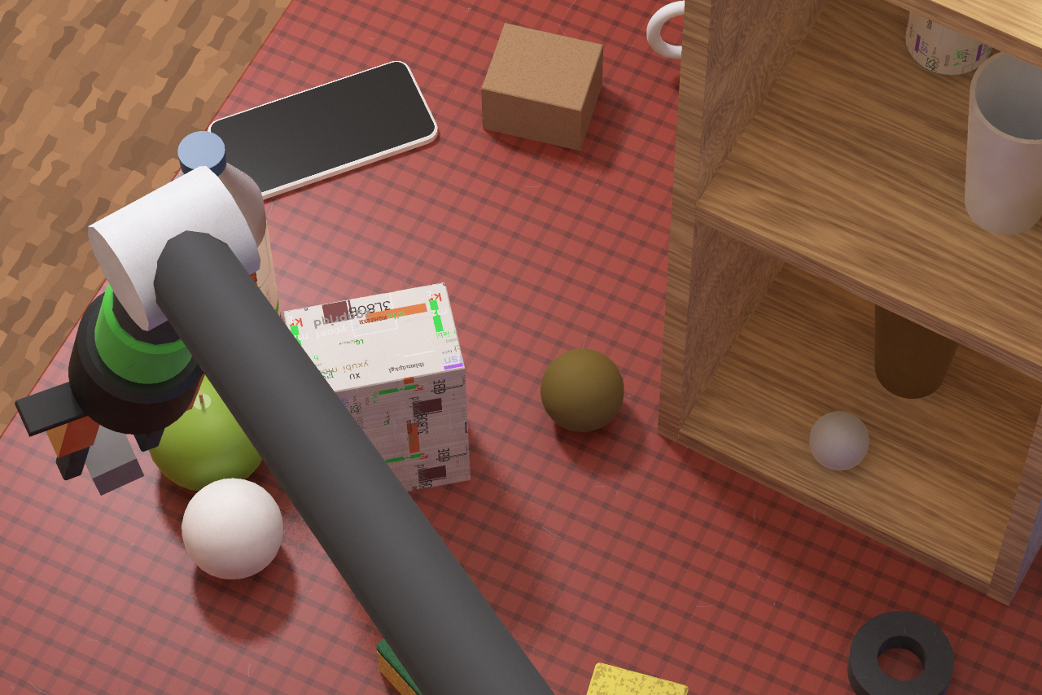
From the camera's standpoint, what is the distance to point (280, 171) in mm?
2115

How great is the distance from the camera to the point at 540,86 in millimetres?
2099

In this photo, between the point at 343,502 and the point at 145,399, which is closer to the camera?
the point at 343,502

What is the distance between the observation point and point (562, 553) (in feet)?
6.444

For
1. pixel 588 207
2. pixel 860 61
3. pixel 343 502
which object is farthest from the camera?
pixel 588 207

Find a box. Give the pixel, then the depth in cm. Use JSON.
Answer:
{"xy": [542, 86], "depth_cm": 209.9}

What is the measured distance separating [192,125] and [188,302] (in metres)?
1.734

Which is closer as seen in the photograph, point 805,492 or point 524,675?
point 524,675

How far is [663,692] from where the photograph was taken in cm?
188.1

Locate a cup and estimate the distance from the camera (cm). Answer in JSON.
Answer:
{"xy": [1000, 155], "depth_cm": 166.5}

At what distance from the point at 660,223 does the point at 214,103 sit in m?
1.125

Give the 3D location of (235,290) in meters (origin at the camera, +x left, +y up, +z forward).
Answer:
(0.135, 0.027, 1.397)

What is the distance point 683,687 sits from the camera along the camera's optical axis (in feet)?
6.179

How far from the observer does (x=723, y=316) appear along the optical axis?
6.431 feet

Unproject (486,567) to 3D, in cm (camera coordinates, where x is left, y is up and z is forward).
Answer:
(2.3, -14.7, 195.9)

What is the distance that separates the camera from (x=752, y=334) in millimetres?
2032

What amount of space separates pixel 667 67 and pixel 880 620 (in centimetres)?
47.6

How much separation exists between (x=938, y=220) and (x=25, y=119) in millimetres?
1581

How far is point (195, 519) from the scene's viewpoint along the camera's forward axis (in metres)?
1.914
